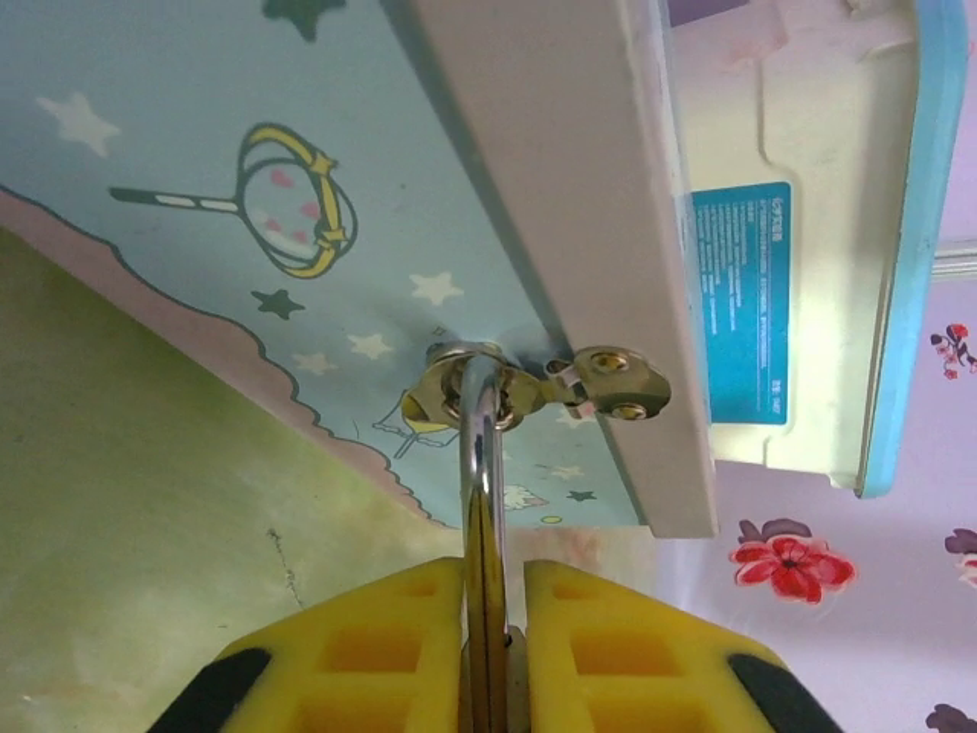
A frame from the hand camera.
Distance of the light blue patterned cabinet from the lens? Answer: about 0.059 meters
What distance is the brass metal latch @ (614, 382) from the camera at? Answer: about 0.082 meters
